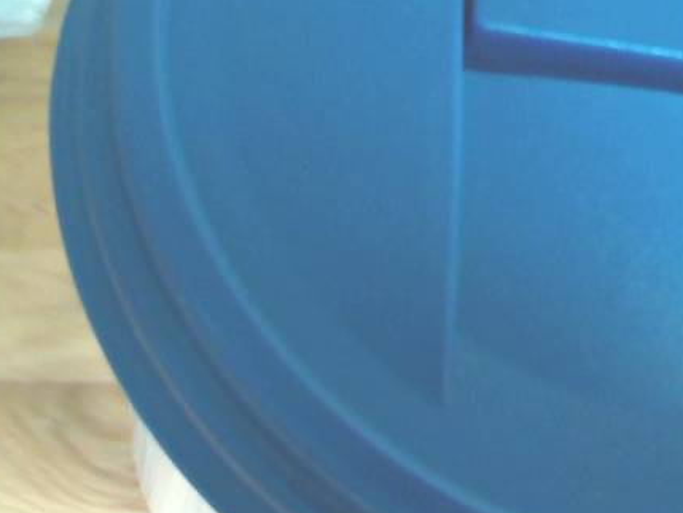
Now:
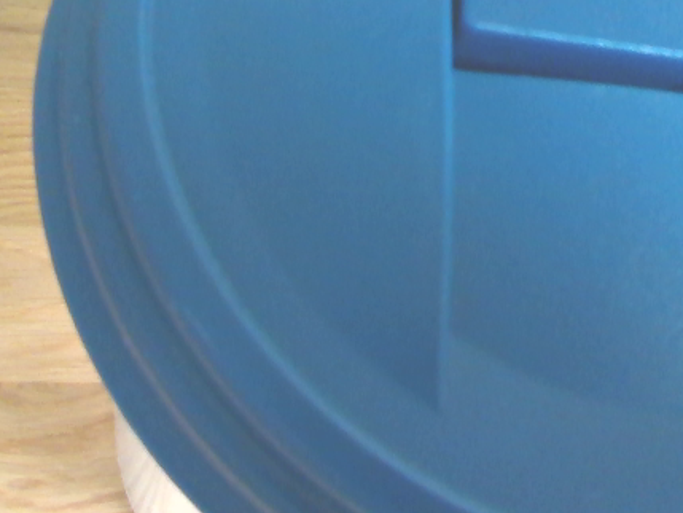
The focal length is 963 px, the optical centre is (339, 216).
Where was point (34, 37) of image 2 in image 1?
hidden
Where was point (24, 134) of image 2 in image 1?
hidden
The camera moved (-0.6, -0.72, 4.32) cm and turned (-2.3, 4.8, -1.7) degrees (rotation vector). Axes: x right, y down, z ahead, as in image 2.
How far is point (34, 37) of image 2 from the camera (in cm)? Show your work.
Match in image 1: hidden, so can't triangulate
Depth by eye ≈ 34.6 cm
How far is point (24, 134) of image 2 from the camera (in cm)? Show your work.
Match in image 1: hidden, so can't triangulate
Depth by eye ≈ 33.1 cm
